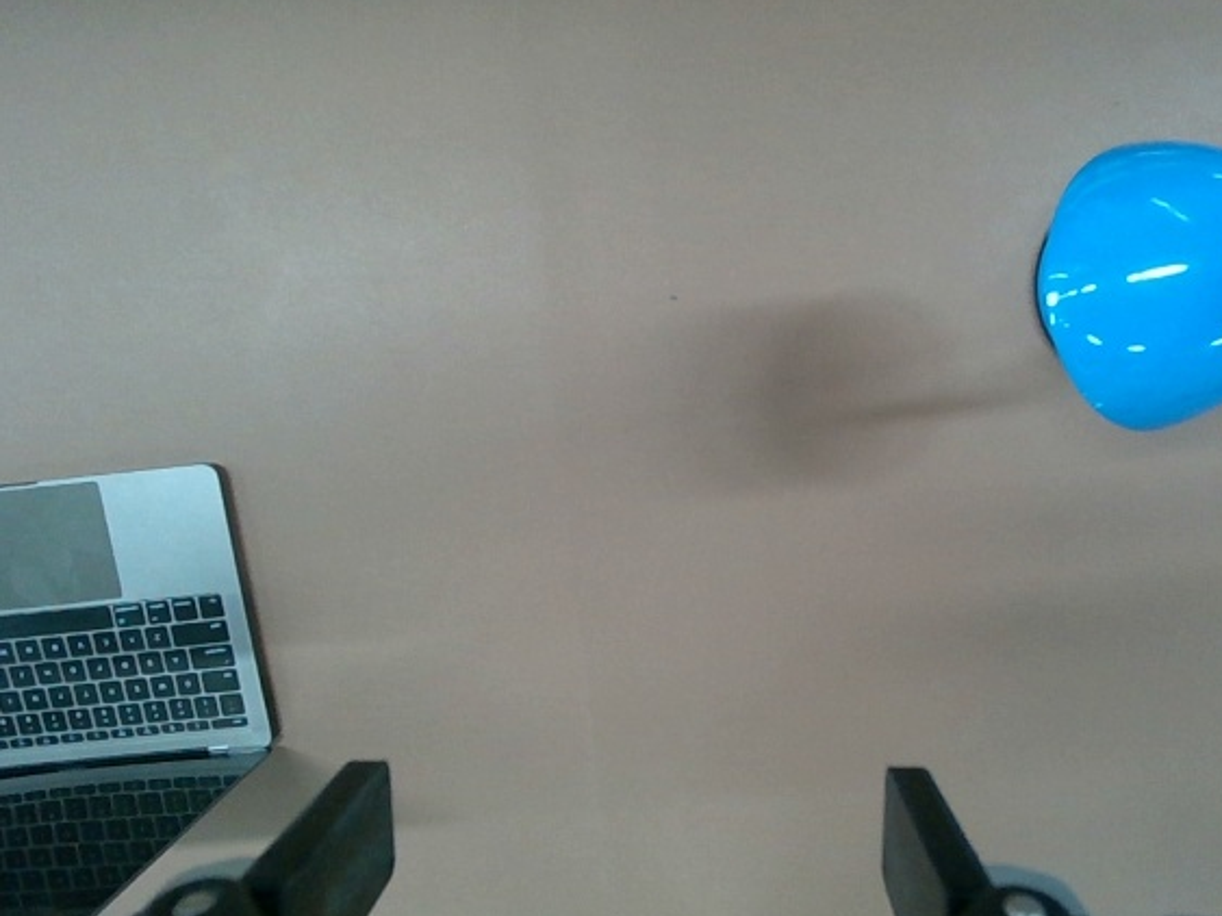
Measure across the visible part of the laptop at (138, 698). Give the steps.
Physical span ~ 26.4 cm
Opposite edges: (138, 472), (138, 875)
Span in pixels = 875 - 472 = 403 px
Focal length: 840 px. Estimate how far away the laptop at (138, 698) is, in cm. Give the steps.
Distance = focal length * physical span / span in pixels = 840 * 26.4 / 403 = 55.0 cm
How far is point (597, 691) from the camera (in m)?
0.606
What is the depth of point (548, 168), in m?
0.549
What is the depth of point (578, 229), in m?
0.555
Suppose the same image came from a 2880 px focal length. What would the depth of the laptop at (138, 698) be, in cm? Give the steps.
Distance = focal length * physical span / span in pixels = 2880 * 26.4 / 403 = 188.7 cm
